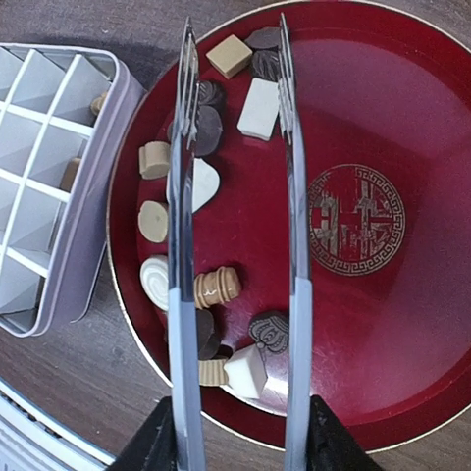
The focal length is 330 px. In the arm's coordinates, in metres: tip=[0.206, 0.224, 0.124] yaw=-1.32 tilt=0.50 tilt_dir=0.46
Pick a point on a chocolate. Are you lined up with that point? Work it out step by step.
Chocolate: at (269, 326)
Where the gripper would land: (260, 337)
Gap right in the picture ~ 0.005 m
Gap up in the picture ~ 0.007 m
Picture right, in the arm's axes = (cos(yaw), sin(yaw)) = (cos(-1.32), sin(-1.32)) = (0.248, -0.969)
Picture up, in the arm's axes = (-sin(yaw), cos(yaw)) = (0.969, 0.248)
Move = gap right * picture right + gap up * picture up = 0.005 * (0.248, -0.969) + 0.007 * (0.969, 0.248) = (0.008, -0.003) m
Goal = tip + move = (0.206, 0.224) + (0.008, -0.003) = (0.214, 0.221) m
Length of the move = sqrt(0.008**2 + (-0.003)**2) = 0.009 m
Lined up (within 0.02 m)? 0.009 < 0.02, so yes
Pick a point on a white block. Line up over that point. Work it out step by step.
White block: at (261, 108)
Where the gripper would land: (260, 337)
Gap right in the picture ~ 0.005 m
Gap up in the picture ~ 0.137 m
Picture right, in the arm's axes = (cos(yaw), sin(yaw)) = (cos(-1.32), sin(-1.32)) = (0.248, -0.969)
Picture up, in the arm's axes = (-sin(yaw), cos(yaw)) = (0.969, 0.248)
Move = gap right * picture right + gap up * picture up = 0.005 * (0.248, -0.969) + 0.137 * (0.969, 0.248) = (0.134, 0.029) m
Goal = tip + move = (0.206, 0.224) + (0.134, 0.029) = (0.340, 0.253) m
Length of the move = sqrt(0.134**2 + 0.029**2) = 0.137 m
Lined up before moving (within 0.02 m)? 0.137 >= 0.02, so no
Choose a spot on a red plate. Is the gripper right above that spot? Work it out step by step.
Red plate: at (426, 182)
Where the gripper would land: (260, 337)
Gap right in the picture ~ 0.113 m
Gap up in the picture ~ 0.093 m
Picture right, in the arm's axes = (cos(yaw), sin(yaw)) = (cos(-1.32), sin(-1.32)) = (0.248, -0.969)
Picture up, in the arm's axes = (-sin(yaw), cos(yaw)) = (0.969, 0.248)
Move = gap right * picture right + gap up * picture up = 0.113 * (0.248, -0.969) + 0.093 * (0.969, 0.248) = (0.118, -0.086) m
Goal = tip + move = (0.206, 0.224) + (0.118, -0.086) = (0.324, 0.138) m
Length of the move = sqrt(0.118**2 + (-0.086)**2) = 0.146 m
Lined up (within 0.02 m)? 0.146 >= 0.02, so no
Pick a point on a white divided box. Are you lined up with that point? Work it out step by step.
White divided box: at (14, 242)
Where the gripper would land: (260, 337)
Gap right in the picture ~ -0.151 m
Gap up in the picture ~ 0.057 m
Picture right, in the arm's axes = (cos(yaw), sin(yaw)) = (cos(-1.32), sin(-1.32)) = (0.248, -0.969)
Picture up, in the arm's axes = (-sin(yaw), cos(yaw)) = (0.969, 0.248)
Move = gap right * picture right + gap up * picture up = -0.151 * (0.248, -0.969) + 0.057 * (0.969, 0.248) = (0.018, 0.160) m
Goal = tip + move = (0.206, 0.224) + (0.018, 0.160) = (0.224, 0.384) m
Length of the move = sqrt(0.018**2 + 0.160**2) = 0.161 m
Lined up (within 0.02 m)? 0.161 >= 0.02, so no
